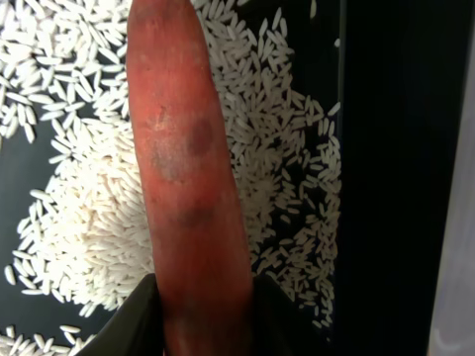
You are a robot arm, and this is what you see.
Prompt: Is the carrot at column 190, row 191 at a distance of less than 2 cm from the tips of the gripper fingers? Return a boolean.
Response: False

